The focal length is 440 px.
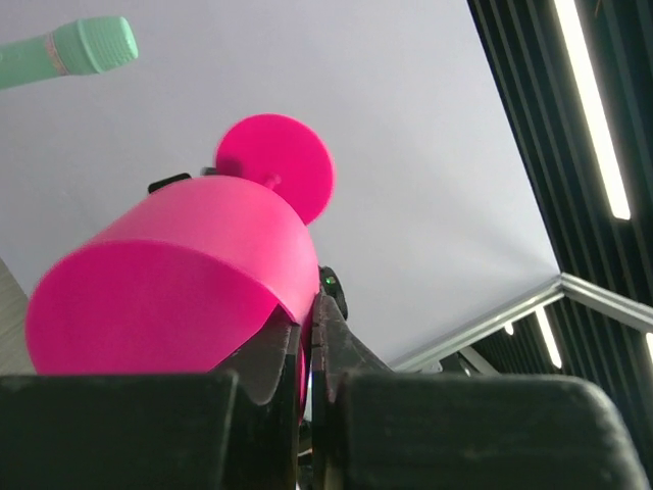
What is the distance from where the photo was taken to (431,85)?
32.13 inches

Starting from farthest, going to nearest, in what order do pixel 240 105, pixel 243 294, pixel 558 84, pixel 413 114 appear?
pixel 558 84
pixel 413 114
pixel 240 105
pixel 243 294

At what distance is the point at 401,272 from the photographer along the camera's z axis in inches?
34.51

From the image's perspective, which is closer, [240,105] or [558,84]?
[240,105]

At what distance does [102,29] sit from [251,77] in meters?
0.406

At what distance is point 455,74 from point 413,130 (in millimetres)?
127

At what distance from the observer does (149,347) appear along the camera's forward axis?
0.115 meters

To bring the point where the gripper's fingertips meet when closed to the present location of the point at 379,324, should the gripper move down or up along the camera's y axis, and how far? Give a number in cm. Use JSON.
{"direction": "down", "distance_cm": 14.0}

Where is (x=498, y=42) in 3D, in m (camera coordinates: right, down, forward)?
(1.005, -1.185, 2.602)

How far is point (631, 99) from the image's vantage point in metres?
1.894

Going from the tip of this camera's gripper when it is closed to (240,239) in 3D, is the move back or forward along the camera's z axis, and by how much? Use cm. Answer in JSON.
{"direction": "back", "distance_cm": 3.4}

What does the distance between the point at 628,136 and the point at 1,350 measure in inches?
96.78

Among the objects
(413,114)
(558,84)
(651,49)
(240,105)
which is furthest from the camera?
(558,84)

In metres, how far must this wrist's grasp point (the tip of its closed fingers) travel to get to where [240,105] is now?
0.683

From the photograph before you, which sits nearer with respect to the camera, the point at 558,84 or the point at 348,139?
the point at 348,139

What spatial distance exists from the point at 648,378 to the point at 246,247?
3.286 meters

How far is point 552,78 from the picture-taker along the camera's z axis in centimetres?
231.1

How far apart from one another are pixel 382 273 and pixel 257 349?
2.586 ft

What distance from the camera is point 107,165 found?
0.744 m

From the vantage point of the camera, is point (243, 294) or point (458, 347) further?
point (458, 347)

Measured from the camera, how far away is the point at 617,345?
2786mm

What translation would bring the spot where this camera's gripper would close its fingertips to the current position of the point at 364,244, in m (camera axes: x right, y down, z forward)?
(0.082, -0.020, 0.702)

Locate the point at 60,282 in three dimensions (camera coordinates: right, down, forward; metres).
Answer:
(-0.068, 0.010, 0.110)

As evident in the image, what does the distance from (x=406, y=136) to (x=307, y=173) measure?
0.607 m

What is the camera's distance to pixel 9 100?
697 mm

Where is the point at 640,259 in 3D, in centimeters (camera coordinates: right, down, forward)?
(161.8, 7.6, 231.4)

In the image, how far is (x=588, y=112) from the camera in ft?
7.061
